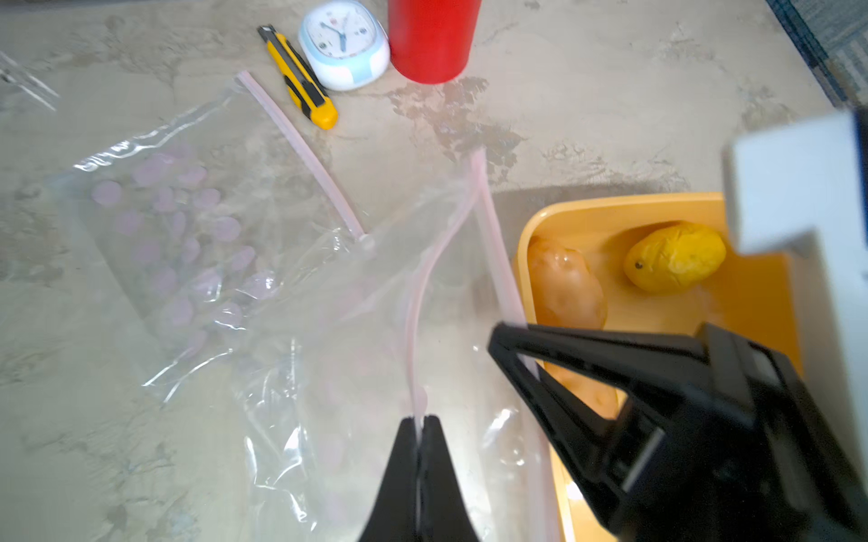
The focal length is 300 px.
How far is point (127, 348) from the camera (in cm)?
27.8
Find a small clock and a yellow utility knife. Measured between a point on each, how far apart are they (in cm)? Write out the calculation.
Small clock: at (342, 36), depth: about 35.5 cm
Yellow utility knife: at (308, 95), depth: about 34.7 cm
Gap in the image plane: about 7.7 cm
Depth gap = 35.5 - 34.7 = 0.8 cm
Distance = sqrt(gap in the image plane^2 + depth gap^2) = sqrt(7.7^2 + 0.8^2) = 7.7 cm
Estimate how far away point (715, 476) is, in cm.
8.9
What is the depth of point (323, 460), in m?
0.265
